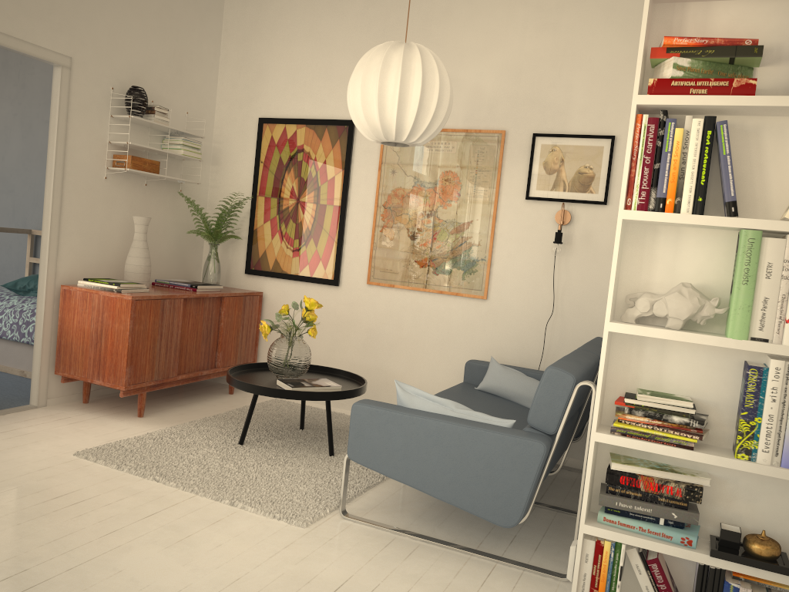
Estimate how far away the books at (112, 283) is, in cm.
403.2
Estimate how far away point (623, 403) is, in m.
2.211
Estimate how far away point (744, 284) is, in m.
2.087
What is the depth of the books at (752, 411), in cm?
211.6
